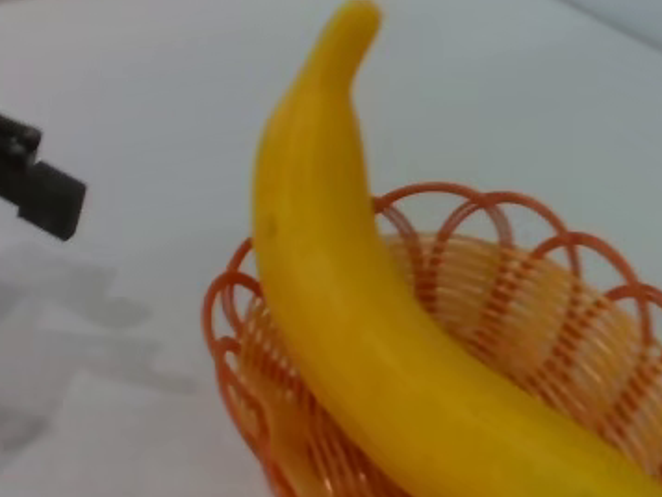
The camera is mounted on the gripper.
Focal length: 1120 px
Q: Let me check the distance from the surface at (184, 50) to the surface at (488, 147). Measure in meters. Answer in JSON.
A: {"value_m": 0.188}
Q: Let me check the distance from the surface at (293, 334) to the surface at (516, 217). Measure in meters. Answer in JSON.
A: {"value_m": 0.162}
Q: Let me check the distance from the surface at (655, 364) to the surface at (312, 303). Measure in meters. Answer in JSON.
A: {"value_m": 0.103}
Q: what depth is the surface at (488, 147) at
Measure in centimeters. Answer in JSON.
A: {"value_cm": 49.3}
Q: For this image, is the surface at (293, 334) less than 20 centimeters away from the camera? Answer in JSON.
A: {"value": false}
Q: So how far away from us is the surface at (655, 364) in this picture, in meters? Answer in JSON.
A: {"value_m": 0.324}
